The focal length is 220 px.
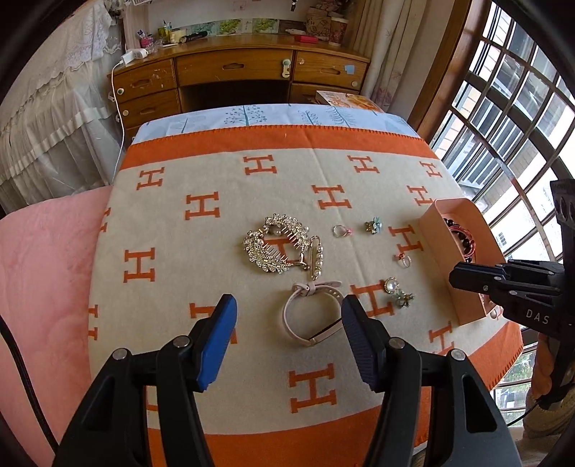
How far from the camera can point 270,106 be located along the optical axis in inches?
16.32

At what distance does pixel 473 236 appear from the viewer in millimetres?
283

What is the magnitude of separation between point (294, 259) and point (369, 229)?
109 mm

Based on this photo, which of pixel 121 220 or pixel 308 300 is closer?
pixel 308 300

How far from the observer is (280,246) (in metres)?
0.249

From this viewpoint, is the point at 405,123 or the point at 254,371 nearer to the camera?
the point at 254,371

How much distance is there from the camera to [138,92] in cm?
63.6

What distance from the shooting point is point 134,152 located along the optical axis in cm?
31.3

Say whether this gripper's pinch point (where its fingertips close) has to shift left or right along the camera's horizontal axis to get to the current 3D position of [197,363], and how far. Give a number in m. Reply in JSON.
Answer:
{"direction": "left", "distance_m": 0.032}

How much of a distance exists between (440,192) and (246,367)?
1.384 feet

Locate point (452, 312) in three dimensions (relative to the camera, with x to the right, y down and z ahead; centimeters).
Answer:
(22.4, 9.3, 22.5)

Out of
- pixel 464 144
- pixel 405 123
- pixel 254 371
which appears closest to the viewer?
pixel 254 371

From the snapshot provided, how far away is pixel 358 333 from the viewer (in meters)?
0.089

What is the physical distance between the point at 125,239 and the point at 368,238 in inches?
12.40

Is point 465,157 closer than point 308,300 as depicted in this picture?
No

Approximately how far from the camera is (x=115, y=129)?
761mm

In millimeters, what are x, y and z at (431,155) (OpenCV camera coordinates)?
(335, -204, 400)

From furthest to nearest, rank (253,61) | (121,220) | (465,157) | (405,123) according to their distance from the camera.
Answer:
(465,157) > (253,61) > (405,123) > (121,220)

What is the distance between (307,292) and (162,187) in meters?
0.247

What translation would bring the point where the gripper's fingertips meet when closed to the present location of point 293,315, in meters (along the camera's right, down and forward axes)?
(0.008, 0.037, 0.083)

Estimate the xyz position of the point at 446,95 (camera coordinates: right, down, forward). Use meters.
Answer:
(0.637, -0.591, 0.549)

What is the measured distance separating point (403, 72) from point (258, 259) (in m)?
1.049

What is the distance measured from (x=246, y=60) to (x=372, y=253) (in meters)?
0.895

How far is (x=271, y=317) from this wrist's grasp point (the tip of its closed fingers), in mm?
90

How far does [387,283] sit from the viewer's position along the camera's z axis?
236 millimetres

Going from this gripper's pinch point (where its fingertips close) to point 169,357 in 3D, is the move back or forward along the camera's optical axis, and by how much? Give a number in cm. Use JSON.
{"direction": "back", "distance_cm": 6.5}

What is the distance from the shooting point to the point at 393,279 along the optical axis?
0.240 metres
